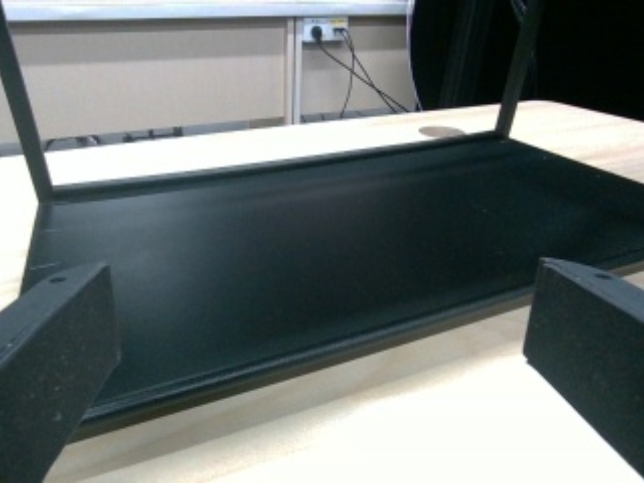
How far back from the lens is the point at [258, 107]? 1.47 m
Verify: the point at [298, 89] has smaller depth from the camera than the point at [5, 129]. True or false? false
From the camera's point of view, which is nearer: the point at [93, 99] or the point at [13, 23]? the point at [13, 23]
